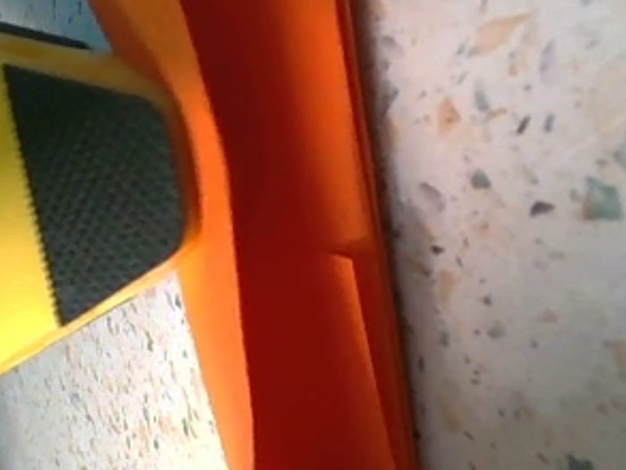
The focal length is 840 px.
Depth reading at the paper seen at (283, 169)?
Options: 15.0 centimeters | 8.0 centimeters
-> 8.0 centimeters
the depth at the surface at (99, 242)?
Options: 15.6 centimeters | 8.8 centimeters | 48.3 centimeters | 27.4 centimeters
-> 8.8 centimeters
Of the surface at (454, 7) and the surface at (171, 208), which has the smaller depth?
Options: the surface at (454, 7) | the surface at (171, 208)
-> the surface at (454, 7)
